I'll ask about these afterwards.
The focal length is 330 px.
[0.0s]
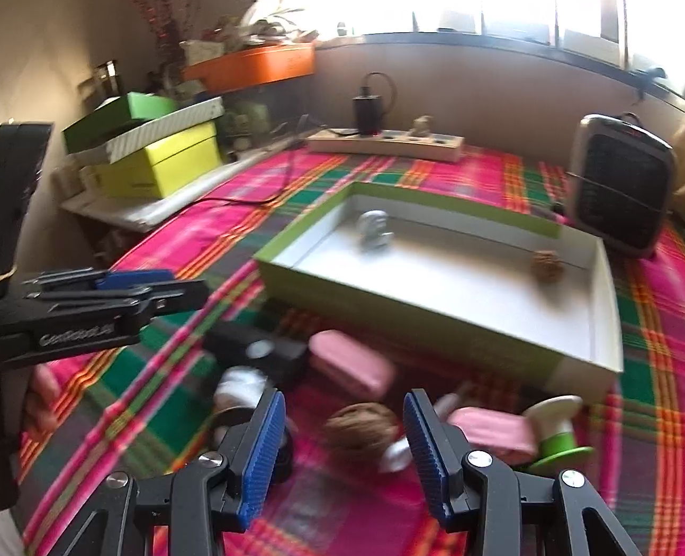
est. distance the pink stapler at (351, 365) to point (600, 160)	30 centimeters.
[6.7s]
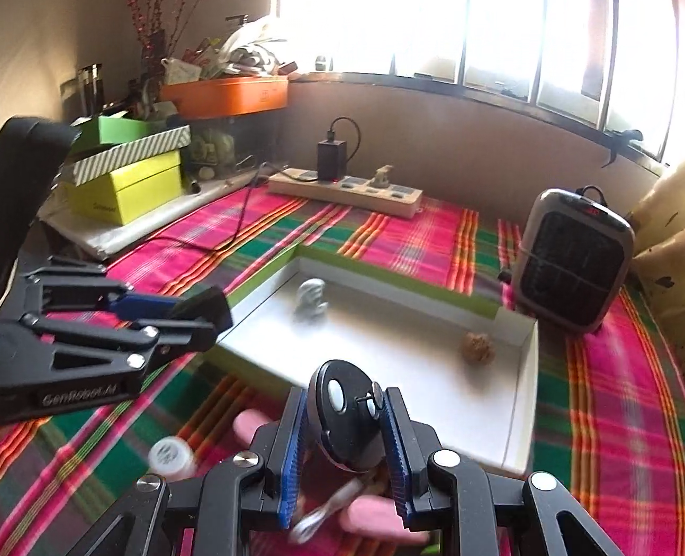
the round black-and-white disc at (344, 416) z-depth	10 centimeters.
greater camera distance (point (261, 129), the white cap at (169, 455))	Point (261, 129).
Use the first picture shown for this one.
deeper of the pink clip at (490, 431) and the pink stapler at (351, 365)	The pink stapler.
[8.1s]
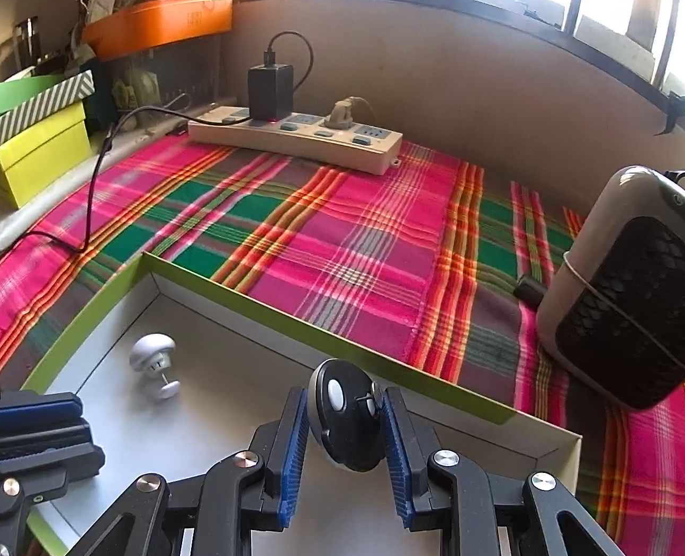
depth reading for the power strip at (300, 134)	32 centimeters.
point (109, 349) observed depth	15 centimeters.
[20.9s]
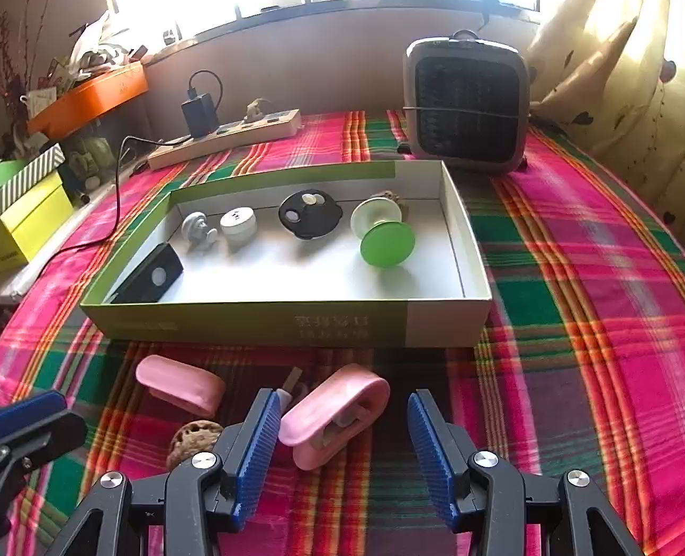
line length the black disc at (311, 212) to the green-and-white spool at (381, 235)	7 centimeters.
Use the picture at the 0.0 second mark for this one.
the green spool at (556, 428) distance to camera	12 centimeters.
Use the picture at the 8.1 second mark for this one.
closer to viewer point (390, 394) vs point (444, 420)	Point (390, 394).
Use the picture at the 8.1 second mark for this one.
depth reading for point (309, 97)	47 centimeters.
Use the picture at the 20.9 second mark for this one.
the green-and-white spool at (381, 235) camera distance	18 centimeters.
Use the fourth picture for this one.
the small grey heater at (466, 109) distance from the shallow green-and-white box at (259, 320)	25 centimeters.
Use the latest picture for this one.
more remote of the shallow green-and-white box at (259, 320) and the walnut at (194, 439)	The shallow green-and-white box.
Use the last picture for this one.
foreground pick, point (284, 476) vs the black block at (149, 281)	Point (284, 476).
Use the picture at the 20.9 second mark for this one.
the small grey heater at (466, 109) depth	25 centimeters.
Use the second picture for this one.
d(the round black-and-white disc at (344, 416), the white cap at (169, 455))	13 centimeters.
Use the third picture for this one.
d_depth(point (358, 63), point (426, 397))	27 centimeters.
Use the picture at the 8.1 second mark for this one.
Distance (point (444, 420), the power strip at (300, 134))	30 centimeters.
